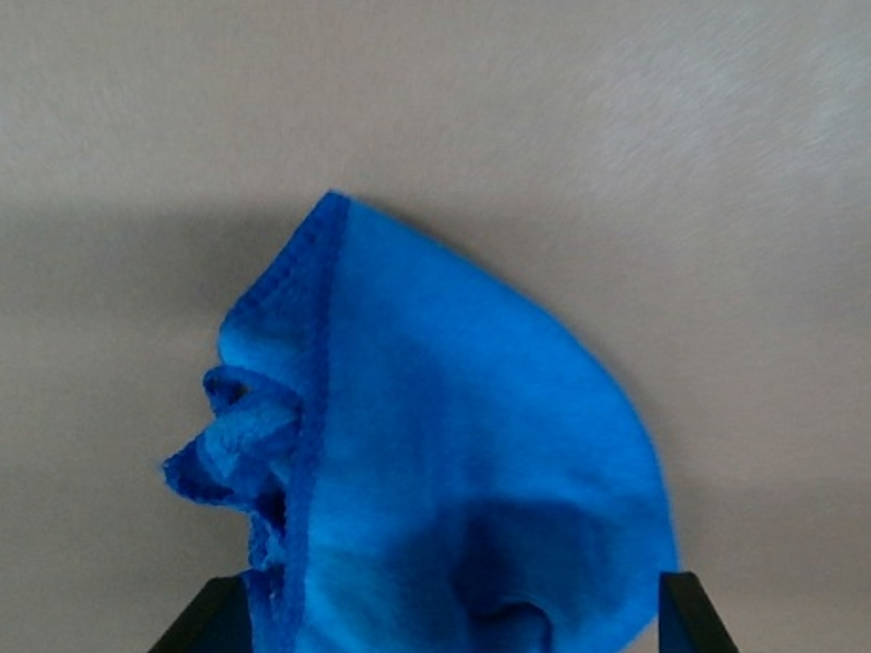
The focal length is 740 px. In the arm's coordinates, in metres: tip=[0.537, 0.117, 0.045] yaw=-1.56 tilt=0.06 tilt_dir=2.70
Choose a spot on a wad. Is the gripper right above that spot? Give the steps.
Wad: at (442, 570)
Spot straight below the gripper: (461, 545)
Offset right in the image ≈ -0.004 m
Offset up in the image ≈ -0.005 m
Image right, in the arm's axes = (cos(yaw), sin(yaw)) = (cos(-1.56), sin(-1.56)) = (0.011, -1.000)
Image up, in the arm's axes = (-sin(yaw), cos(yaw)) = (1.000, 0.011)
Move = offset right × image right + offset up × image up = -0.004 × (0.011, -1.000) + (-0.005) × (1.000, 0.011) = (-0.005, 0.004) m
Target = tip + move = (0.537, 0.117) + (-0.005, 0.004) = (0.532, 0.121) m
Distance to move = √((-0.005)² + 0.004²) = 0.006 m
Lined up (within 0.02 m)? 0.006 < 0.02, so yes
